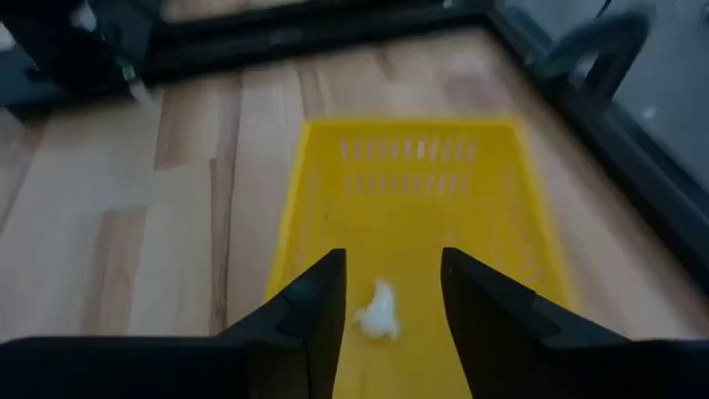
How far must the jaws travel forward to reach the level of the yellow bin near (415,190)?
11.0 centimeters

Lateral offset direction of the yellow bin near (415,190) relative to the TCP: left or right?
right

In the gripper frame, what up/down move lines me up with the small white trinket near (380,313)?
6.3 centimeters down

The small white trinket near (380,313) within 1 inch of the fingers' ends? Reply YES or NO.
NO

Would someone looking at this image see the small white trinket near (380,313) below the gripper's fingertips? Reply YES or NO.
YES

